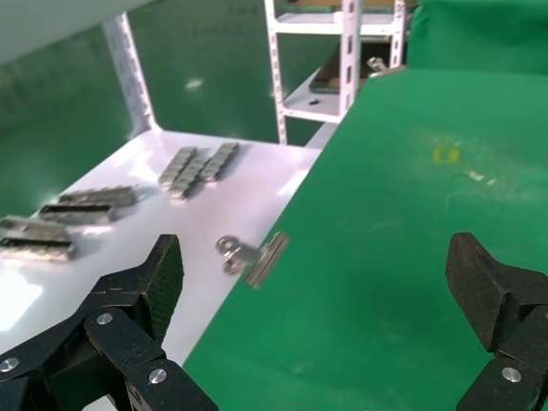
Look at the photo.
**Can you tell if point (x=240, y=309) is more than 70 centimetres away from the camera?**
no

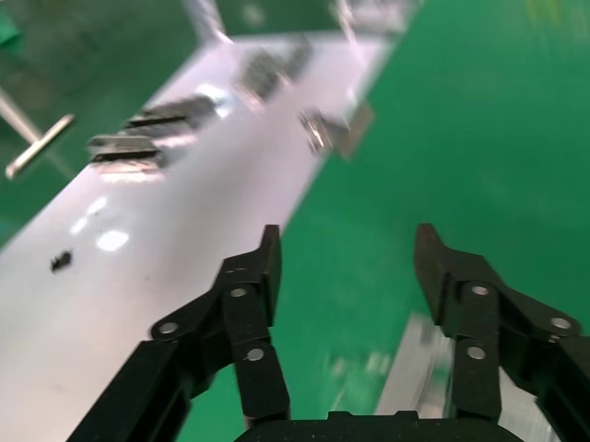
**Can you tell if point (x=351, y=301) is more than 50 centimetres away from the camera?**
no

